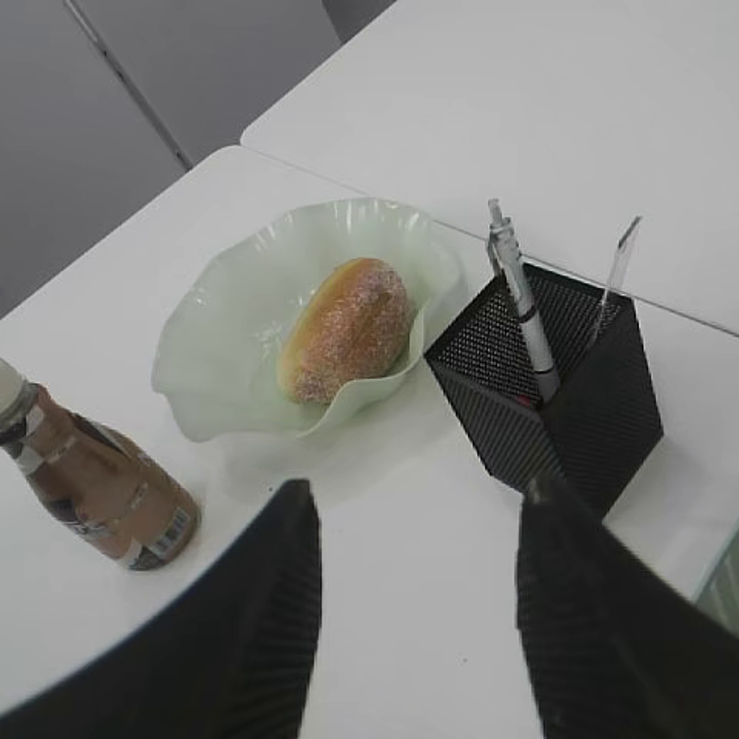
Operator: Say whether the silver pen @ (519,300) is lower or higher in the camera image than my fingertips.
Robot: Higher.
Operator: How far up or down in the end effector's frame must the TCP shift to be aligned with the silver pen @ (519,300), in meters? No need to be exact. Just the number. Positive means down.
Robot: 0.06
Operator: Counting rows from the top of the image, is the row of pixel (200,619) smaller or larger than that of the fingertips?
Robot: Larger.
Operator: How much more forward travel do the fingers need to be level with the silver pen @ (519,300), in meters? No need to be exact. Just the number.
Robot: 0.25
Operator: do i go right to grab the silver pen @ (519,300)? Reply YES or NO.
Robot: YES.
